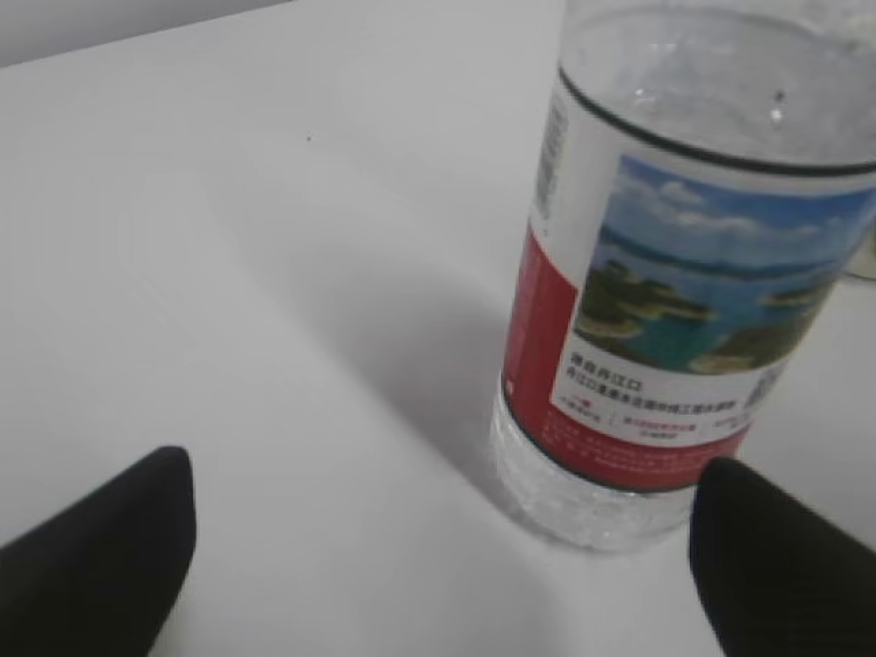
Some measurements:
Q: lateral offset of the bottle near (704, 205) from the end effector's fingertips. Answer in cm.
right by 4.0

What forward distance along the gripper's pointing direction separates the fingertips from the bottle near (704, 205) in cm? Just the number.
0.9

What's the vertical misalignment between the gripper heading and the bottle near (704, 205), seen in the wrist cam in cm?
up by 5.2

